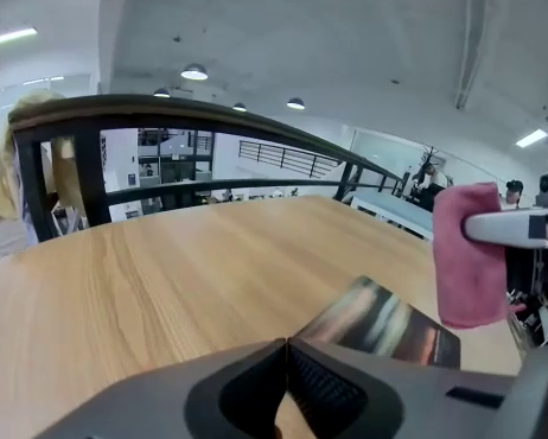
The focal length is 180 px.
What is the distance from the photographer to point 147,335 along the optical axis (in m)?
0.129

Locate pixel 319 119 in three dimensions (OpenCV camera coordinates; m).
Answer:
(1.371, -3.148, 5.221)

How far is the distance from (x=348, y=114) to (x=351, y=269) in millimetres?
5710

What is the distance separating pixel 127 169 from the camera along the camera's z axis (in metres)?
4.578

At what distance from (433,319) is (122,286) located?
449 mm

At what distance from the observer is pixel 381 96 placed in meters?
3.906

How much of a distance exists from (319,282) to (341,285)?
36mm

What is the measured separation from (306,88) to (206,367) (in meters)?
6.163

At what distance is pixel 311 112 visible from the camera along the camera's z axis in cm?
515.5

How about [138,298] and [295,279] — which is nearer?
[138,298]

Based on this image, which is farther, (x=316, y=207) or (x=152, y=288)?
(x=316, y=207)

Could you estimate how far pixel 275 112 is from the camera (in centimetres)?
568.5

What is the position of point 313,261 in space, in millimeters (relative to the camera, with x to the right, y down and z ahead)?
(70, 73, 300)

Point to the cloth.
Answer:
(470, 255)

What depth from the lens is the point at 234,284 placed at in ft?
0.714

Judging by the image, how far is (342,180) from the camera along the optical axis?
4.237 ft

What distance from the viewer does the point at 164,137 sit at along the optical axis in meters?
5.100

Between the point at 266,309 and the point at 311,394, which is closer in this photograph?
the point at 311,394
